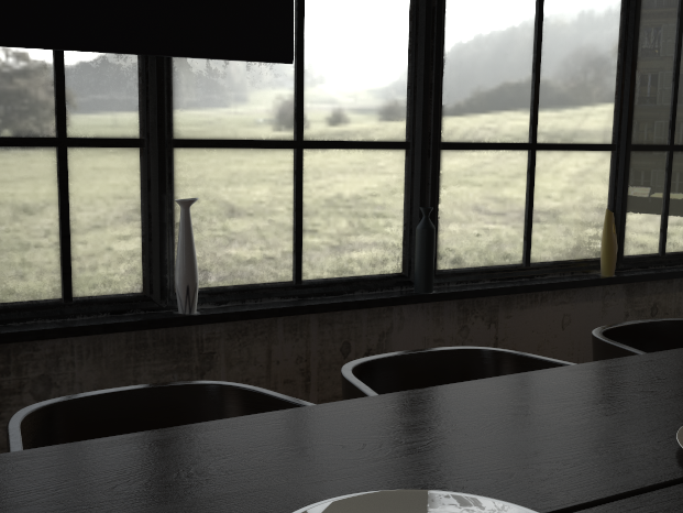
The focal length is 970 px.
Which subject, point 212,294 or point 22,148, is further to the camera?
point 212,294

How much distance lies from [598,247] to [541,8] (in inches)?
45.7

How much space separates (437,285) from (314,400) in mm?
752

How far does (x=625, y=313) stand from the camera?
184 inches

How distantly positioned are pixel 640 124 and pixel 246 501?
354 centimetres

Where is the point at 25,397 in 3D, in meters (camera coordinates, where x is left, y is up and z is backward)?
(1.04, -0.47, -3.23)

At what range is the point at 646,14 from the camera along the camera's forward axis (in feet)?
15.2

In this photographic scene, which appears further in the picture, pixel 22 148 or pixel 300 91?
pixel 300 91

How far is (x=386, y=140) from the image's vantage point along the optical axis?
3960 mm

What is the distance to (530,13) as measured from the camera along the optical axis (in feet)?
14.0

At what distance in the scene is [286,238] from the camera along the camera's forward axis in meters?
3.78

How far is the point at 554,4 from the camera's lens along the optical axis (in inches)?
170

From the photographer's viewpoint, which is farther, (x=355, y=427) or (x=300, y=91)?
(x=300, y=91)

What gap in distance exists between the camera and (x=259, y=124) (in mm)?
3660

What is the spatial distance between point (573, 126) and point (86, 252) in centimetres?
231

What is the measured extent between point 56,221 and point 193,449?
1530mm

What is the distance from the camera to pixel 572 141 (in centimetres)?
449

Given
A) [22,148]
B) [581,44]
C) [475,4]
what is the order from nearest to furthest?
[22,148]
[475,4]
[581,44]

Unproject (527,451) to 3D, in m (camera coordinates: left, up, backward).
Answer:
(-0.39, -0.41, -2.04)

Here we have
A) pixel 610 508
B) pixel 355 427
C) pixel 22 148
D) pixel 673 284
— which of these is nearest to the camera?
pixel 610 508

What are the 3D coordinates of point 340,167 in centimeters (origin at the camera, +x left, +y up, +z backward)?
(0, 35, -387)

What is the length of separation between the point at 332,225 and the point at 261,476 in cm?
207

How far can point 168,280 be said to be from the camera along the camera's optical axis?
3.52 meters
